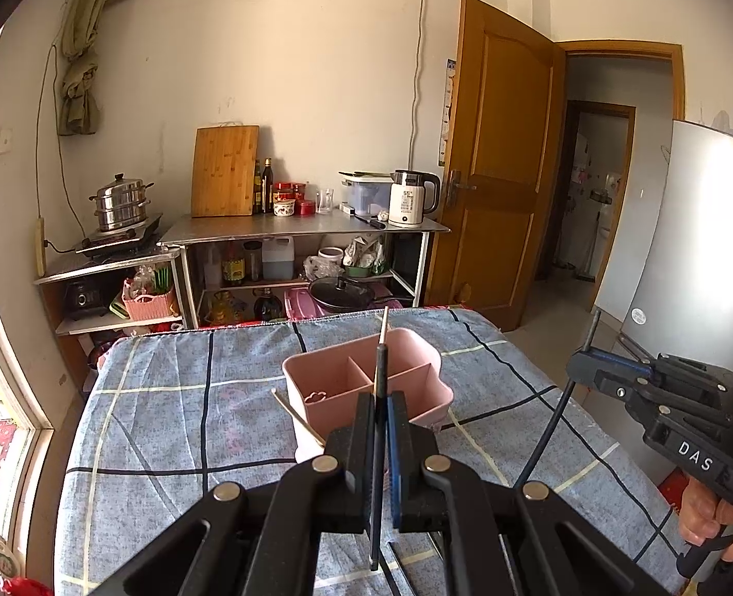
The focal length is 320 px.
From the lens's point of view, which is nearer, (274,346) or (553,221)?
(274,346)

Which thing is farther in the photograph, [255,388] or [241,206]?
[241,206]

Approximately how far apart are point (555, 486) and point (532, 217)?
167.9 cm

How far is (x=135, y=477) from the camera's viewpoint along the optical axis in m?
0.25

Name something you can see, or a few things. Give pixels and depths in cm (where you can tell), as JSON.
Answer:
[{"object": "steel steamer pot", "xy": [121, 204], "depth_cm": 93.4}, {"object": "brown door", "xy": [496, 170], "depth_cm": 140.5}, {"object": "white kettle", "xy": [408, 199], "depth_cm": 123.4}, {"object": "thin black chopstick", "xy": [378, 459]}, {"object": "bamboo cutting board", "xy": [224, 170], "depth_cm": 127.4}, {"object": "pale wooden chopstick", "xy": [298, 418]}]

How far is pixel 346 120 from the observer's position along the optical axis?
1408mm

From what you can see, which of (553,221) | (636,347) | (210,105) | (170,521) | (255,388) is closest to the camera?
(170,521)

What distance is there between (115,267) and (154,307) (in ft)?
0.74

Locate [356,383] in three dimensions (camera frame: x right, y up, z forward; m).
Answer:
(-0.010, -0.085, 0.311)

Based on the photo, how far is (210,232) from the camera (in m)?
1.09

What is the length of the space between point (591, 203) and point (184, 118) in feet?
13.05

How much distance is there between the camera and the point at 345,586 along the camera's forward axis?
0.19 metres

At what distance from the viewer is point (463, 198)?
1.42 m

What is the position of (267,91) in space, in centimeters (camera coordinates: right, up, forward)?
(-47.5, 98.3, 122.5)

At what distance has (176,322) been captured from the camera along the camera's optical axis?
3.685ft

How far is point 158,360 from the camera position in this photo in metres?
0.44

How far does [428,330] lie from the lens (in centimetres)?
59.9

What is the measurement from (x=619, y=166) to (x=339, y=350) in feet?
11.76
